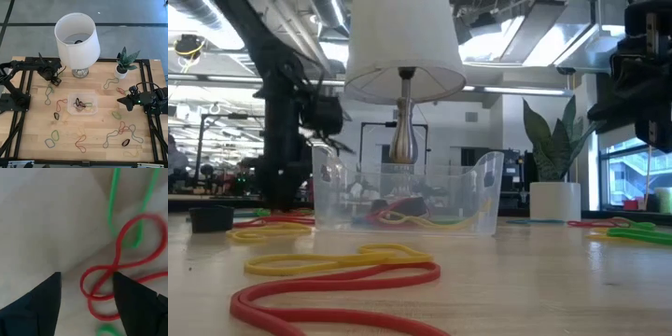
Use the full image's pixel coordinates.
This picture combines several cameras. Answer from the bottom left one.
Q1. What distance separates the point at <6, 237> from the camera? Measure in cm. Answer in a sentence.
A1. Seen from the camera, the point at <6, 237> lies at a depth of 10.7 cm.

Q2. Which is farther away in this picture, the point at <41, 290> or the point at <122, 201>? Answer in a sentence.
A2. Between the point at <41, 290> and the point at <122, 201>, the object deeper in the scene is the point at <122, 201>.

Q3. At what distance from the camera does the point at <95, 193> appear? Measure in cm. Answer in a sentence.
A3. From the viewpoint of this photo, the point at <95, 193> is 10.0 cm away.

